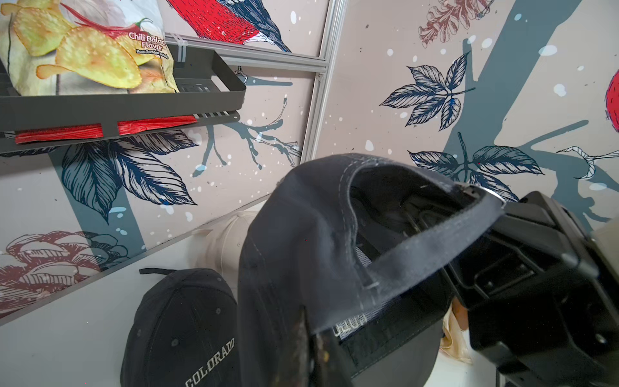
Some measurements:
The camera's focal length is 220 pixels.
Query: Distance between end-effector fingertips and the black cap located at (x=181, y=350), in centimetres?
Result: 30.1
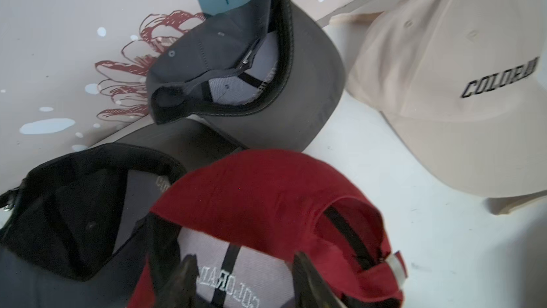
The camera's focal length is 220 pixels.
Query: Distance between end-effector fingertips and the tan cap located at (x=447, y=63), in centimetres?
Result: 27.6
